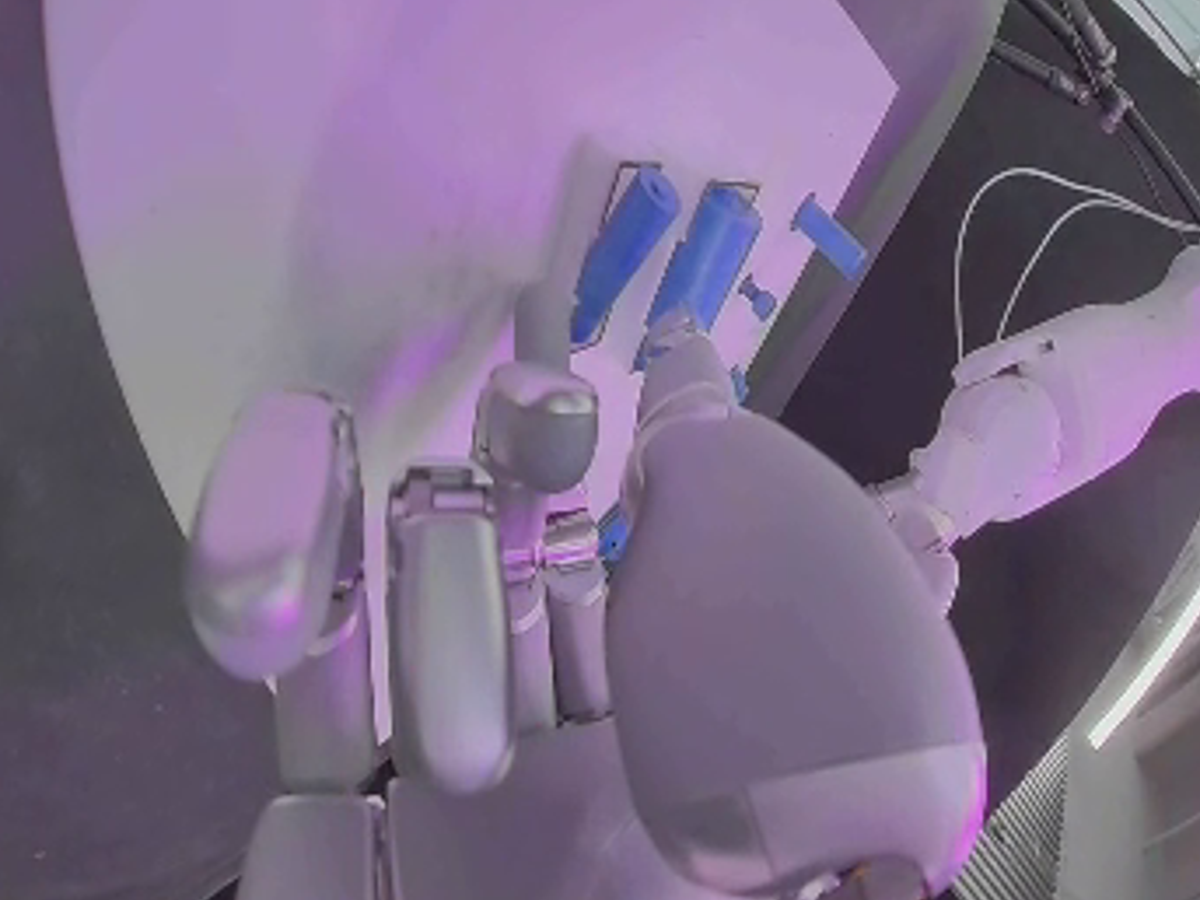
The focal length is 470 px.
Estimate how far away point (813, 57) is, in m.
0.171
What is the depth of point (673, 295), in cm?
16.2
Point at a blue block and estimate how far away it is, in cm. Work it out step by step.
Pixel: (715, 250)
Opposite edges: (675, 249), (735, 279)
Apparent size = √((735 - 675)² + (279 - 249)²) = 67 px
Real size ≈ 2.3 cm
Depth = focal length · real size / apparent size = 470 · 2.3 / 67 = 16.1 cm
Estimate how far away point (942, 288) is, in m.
0.638
